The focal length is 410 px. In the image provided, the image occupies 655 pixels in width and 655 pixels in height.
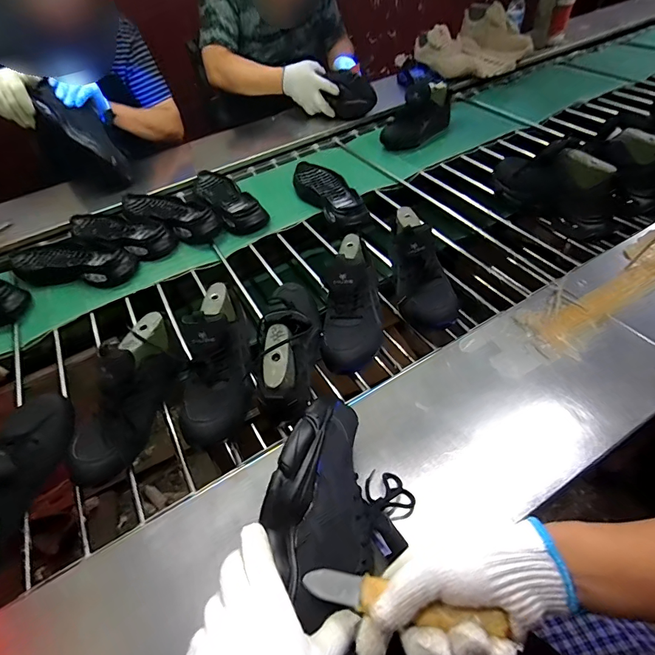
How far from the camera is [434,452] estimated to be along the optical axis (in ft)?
1.674

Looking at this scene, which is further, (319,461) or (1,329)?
(1,329)

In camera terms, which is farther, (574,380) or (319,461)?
(574,380)

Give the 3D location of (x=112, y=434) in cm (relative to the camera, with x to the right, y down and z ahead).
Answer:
(-28.4, 14.1, 53.9)

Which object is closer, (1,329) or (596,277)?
(596,277)

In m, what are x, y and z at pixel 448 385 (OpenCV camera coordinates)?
(0.170, 0.081, 0.571)

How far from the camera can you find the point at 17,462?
51.1 cm

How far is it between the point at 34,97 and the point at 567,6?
157.8cm

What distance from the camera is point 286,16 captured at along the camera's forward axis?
1308 mm

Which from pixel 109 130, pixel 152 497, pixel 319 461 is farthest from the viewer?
pixel 109 130

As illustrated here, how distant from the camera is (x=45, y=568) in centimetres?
67.3

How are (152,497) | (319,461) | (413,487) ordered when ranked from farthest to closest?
1. (152,497)
2. (413,487)
3. (319,461)

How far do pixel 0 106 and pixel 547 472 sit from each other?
4.124 ft

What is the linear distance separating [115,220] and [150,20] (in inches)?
63.81

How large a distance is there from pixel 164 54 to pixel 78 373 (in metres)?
2.042

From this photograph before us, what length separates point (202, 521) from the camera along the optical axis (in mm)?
467

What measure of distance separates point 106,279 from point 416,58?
4.125ft

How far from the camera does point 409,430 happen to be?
53.5cm

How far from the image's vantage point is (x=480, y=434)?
1.697ft

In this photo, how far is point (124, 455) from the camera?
1.784 feet

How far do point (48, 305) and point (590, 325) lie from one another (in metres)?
0.990

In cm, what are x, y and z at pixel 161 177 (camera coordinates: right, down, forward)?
(-52.3, -47.5, 128.8)

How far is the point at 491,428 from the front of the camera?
1.709ft
